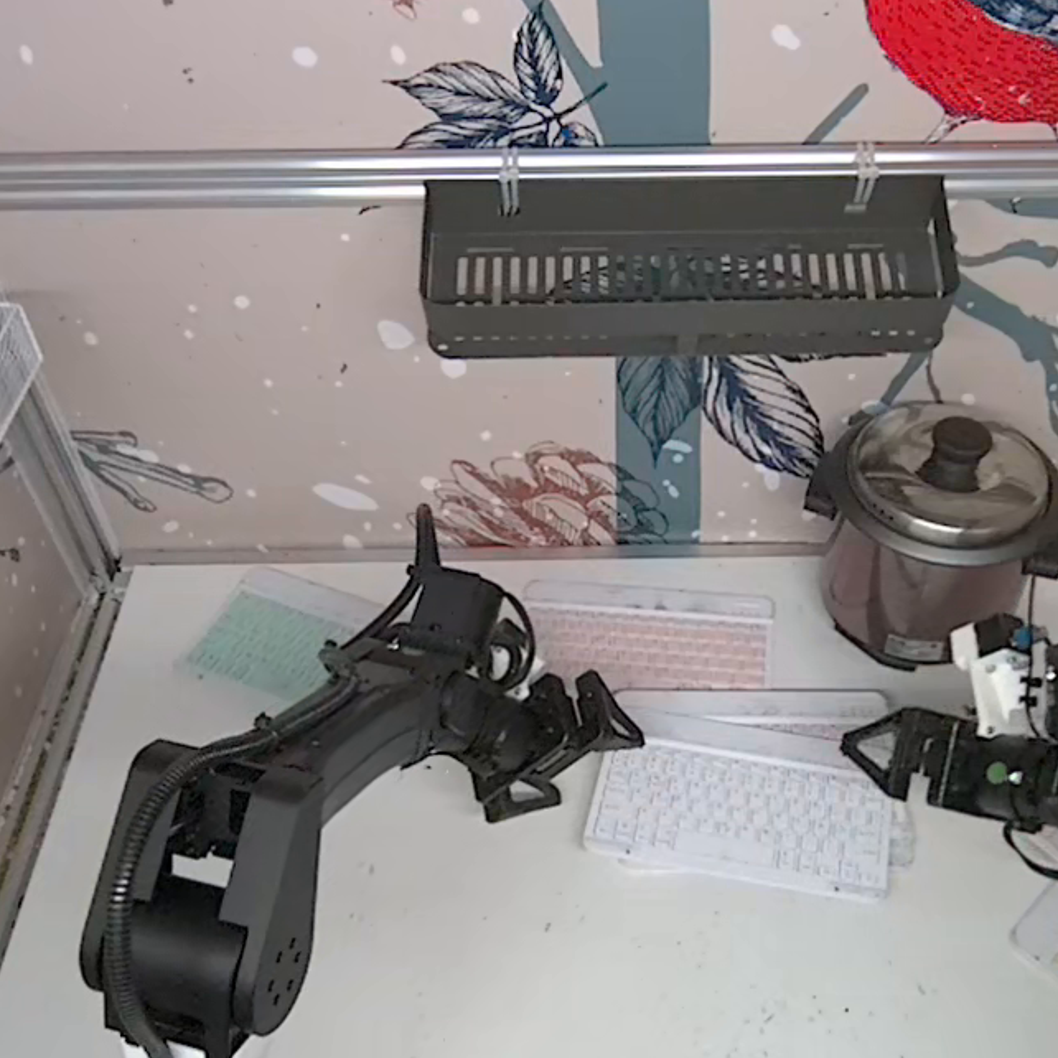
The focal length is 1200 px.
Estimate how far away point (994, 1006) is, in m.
0.91
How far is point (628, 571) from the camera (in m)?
1.26
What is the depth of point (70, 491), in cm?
120.4
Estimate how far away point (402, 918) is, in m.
0.97
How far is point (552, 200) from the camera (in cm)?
94.1
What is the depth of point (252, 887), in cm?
56.2
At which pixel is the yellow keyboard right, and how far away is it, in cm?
(821, 829), 100.1 cm
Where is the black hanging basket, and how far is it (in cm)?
(514, 266), 95.6 cm
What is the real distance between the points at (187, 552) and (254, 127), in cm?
47.9
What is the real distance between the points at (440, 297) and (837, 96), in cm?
34.8
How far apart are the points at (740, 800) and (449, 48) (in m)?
0.63
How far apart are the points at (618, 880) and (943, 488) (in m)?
0.43
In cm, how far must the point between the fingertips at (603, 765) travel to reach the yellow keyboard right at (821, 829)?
19.0
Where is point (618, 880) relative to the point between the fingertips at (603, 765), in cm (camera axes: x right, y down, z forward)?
1.2, 9.8, 1.2
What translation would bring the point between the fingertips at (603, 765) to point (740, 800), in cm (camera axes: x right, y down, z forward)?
11.5, 3.1, 1.6
